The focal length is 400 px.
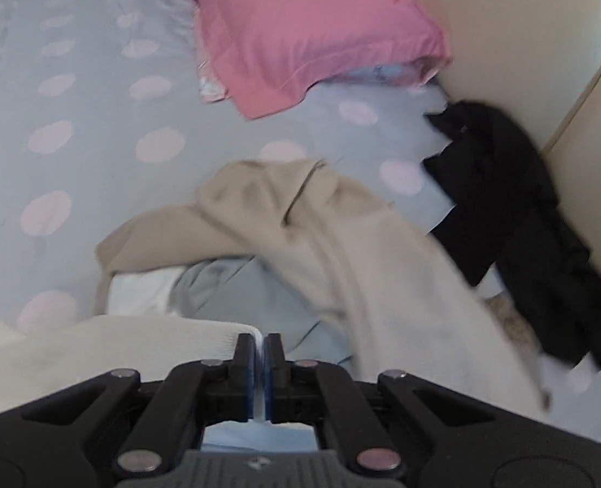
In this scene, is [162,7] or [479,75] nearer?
[479,75]

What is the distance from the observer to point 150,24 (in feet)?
2.476

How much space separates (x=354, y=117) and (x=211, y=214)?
1.505 ft

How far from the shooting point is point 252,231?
258mm

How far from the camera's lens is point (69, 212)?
0.459 metres

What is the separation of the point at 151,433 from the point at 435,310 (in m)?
0.211

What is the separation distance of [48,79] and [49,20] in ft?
0.964

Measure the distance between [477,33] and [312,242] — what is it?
63.9 cm

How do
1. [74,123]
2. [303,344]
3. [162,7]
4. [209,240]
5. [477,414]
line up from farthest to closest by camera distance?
[162,7], [74,123], [209,240], [303,344], [477,414]

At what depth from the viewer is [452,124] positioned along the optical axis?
2.243 ft

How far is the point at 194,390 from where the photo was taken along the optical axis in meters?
0.083

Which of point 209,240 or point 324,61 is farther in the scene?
point 324,61

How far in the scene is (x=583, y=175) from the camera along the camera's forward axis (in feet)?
1.682

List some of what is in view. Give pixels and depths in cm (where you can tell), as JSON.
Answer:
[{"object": "sweater sleeve", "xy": [158, 343]}, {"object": "pink pillow", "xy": [295, 16], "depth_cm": 63.7}, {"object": "cream headboard", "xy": [512, 16], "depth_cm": 55.2}]

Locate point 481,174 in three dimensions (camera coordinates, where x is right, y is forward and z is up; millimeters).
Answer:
(292, 605, 111)

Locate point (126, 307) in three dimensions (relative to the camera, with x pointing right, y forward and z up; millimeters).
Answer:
(-121, 266, -45)

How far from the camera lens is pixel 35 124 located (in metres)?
0.533

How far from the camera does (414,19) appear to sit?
0.675m
